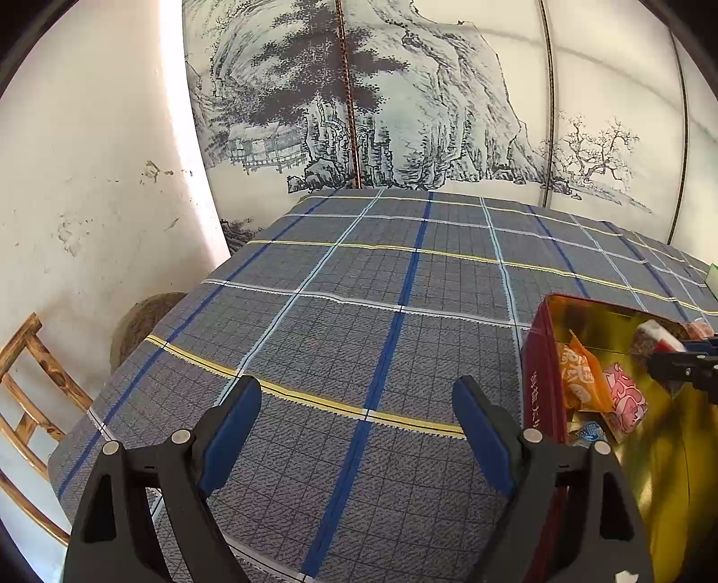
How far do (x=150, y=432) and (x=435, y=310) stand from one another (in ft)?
0.857

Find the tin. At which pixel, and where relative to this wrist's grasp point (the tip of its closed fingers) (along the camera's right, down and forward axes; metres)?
[539, 381], offset (0.109, 0.011, 0.004)

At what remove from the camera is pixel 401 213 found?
435mm

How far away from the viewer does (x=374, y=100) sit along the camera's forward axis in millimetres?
518

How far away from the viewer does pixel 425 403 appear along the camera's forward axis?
16.7 centimetres

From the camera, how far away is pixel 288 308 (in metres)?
0.257

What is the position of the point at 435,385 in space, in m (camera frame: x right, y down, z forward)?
(0.053, 0.055, 0.177)

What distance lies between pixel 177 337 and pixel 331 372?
0.169 meters

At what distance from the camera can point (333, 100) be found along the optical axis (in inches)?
20.99

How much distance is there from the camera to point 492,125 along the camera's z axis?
0.490 meters

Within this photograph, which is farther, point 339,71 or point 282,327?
point 339,71

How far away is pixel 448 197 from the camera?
1.630ft

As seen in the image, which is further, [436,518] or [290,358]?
[290,358]

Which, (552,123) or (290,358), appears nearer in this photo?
(290,358)

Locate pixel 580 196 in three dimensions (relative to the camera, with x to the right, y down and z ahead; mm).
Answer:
(582, -284, 503)

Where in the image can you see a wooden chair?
[27, 404]

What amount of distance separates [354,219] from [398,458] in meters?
0.369

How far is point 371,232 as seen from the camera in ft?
1.252

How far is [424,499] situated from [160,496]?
166 millimetres
